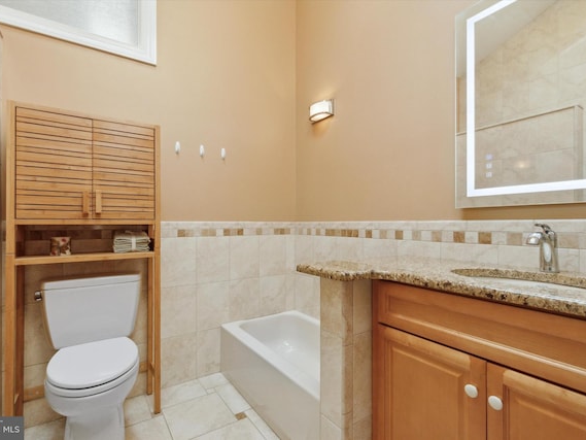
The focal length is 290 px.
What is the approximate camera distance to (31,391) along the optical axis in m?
1.65

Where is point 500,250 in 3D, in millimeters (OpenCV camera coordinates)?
(939, 141, 1376)

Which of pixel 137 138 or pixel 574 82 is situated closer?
pixel 574 82

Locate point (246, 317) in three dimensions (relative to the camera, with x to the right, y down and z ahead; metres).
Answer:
(-0.39, 0.82, 2.44)

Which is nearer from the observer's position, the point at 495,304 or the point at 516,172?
the point at 495,304

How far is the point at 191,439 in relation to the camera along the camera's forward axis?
1.59 m

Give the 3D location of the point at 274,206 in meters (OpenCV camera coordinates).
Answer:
(-0.17, -0.12, 2.62)

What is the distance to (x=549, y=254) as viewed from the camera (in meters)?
1.16

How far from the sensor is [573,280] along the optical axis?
1.07 metres

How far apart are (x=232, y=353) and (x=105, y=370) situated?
92cm

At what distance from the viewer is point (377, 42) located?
6.49 ft

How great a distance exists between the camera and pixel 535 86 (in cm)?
131

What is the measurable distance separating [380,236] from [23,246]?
212 cm

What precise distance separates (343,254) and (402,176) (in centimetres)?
70

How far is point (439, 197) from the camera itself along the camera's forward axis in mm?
1640

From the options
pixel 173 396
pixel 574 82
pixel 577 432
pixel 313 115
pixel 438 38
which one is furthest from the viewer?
pixel 313 115

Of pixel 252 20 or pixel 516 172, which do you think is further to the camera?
pixel 252 20

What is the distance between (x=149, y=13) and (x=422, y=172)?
83.6 inches

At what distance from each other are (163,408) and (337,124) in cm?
231

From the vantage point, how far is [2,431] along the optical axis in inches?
49.5

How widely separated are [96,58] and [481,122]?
2.28m

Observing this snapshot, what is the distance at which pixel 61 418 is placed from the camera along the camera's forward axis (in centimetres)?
174

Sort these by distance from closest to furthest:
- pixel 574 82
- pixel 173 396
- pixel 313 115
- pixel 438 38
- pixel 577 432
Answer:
pixel 577 432
pixel 574 82
pixel 438 38
pixel 173 396
pixel 313 115
